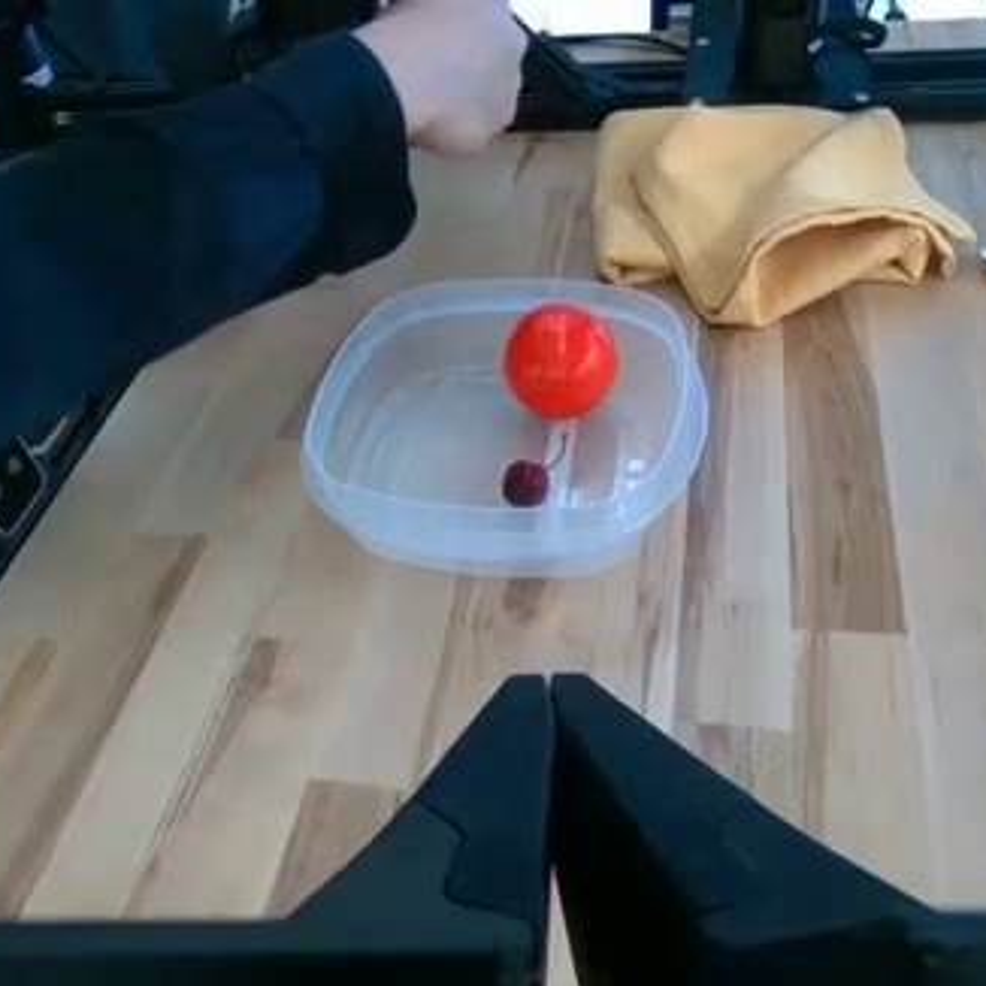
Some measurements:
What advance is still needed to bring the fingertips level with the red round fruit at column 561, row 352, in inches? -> approx. 14 inches
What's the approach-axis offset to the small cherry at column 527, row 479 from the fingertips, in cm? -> approx. 34 centimeters
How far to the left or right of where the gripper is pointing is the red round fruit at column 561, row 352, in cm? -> right: 4 centimeters
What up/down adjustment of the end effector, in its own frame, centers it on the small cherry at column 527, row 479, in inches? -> down: 3 inches
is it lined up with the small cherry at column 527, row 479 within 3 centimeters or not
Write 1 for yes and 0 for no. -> 0
